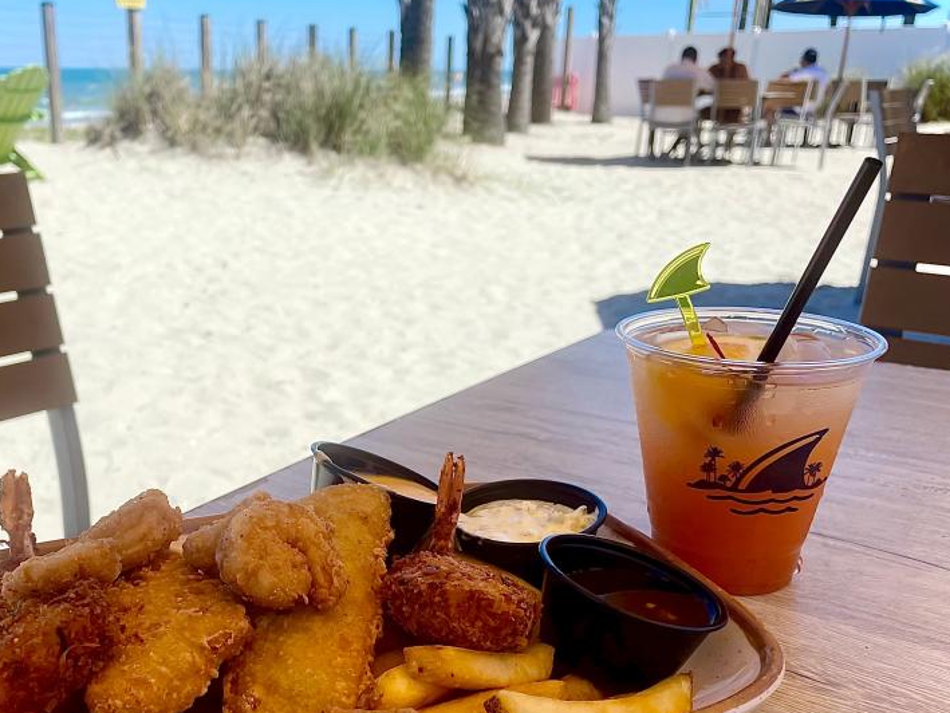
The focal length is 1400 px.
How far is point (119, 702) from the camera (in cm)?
44.3
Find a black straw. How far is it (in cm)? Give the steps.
Location: (820, 257)
Opposite edges: (764, 362), (876, 158)
Size in the image = sqrt((876 - 764)**2 + (362 - 158)**2) = 233 px
Actual size ~ 9.4 cm
Distance from the camera = focal length * actual size / size in the image = 1400 * 9.4 / 233 = 56.5 cm
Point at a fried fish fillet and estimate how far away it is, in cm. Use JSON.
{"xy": [311, 642], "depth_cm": 48.5}
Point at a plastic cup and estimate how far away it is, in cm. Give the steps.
Location: (742, 434)
Opposite edges: (721, 585), (759, 311)
Size in the image = sqrt((759 - 721)**2 + (585 - 311)**2) = 277 px
Actual size ~ 11.3 cm
Distance from the camera = focal length * actual size / size in the image = 1400 * 11.3 / 277 = 57.1 cm
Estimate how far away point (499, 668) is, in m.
0.481
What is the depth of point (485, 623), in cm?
48.7
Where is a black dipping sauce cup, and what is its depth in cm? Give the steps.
Location: (613, 626)
Opposite edges: (544, 580), (698, 646)
Size in the image = sqrt((698 - 544)**2 + (646 - 580)**2) = 168 px
Actual size ~ 6.1 cm
Distance from the camera = focal length * actual size / size in the image = 1400 * 6.1 / 168 = 50.8 cm
